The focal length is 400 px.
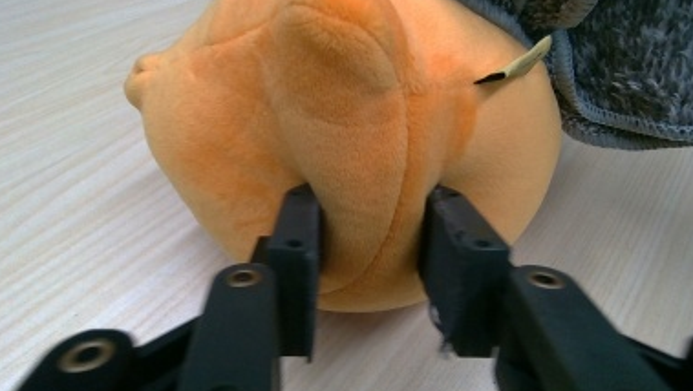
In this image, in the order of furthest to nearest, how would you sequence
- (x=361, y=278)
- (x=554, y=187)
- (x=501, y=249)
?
(x=554, y=187), (x=361, y=278), (x=501, y=249)

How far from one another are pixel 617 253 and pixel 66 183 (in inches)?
10.24

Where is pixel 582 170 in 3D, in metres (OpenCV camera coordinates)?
(0.127, -0.013, 0.214)

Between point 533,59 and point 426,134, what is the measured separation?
0.138 ft

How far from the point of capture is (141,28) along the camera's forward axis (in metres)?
0.280

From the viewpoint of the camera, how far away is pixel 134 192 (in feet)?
0.612

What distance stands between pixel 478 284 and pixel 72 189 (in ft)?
0.632

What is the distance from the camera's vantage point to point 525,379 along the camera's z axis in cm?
6.5

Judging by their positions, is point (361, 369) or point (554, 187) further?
point (554, 187)

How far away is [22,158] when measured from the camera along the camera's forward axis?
0.643ft

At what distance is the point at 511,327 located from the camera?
0.069 metres

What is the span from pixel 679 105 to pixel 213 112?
0.138 meters

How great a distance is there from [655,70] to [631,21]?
1.7 centimetres

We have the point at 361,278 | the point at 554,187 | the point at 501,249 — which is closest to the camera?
the point at 501,249

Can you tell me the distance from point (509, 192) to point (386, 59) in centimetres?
5.7

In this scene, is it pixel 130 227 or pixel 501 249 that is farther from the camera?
pixel 130 227

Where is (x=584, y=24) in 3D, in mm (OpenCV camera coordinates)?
(79, -57, 133)

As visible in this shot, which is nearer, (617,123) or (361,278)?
(361,278)

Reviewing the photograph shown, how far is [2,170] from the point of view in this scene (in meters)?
0.190

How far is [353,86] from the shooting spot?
83 mm

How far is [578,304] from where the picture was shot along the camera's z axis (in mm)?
63

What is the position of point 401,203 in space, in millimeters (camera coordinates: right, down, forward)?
(13, 2, 92)

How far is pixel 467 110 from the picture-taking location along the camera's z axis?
97mm
